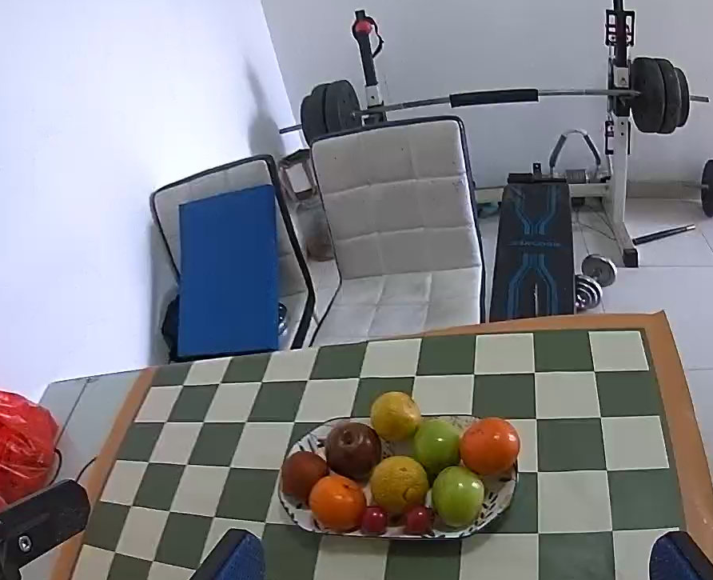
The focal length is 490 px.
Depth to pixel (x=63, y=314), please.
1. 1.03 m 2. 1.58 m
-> 1
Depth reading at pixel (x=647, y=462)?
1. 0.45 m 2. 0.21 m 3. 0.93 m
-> 1
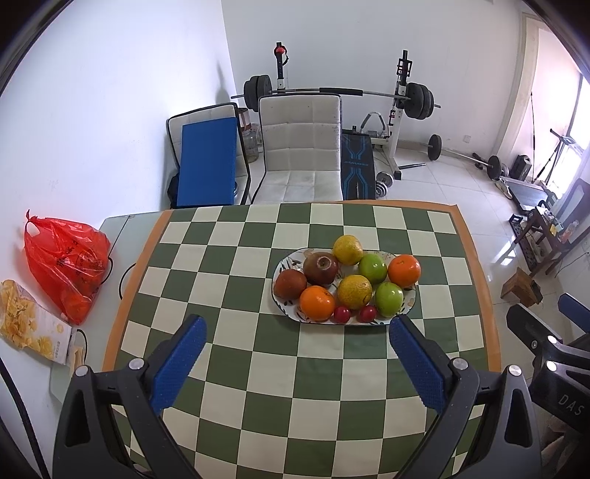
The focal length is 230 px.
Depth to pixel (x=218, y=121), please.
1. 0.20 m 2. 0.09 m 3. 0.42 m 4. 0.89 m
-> 4
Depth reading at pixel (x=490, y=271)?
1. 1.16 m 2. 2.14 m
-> 1
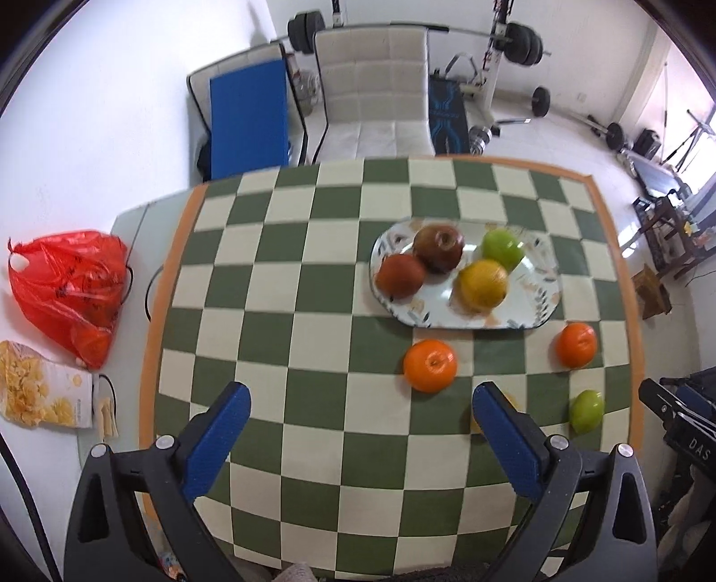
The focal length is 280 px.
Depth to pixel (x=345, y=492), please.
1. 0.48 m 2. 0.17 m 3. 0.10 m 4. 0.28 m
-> 4
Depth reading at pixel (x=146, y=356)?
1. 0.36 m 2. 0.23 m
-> 1
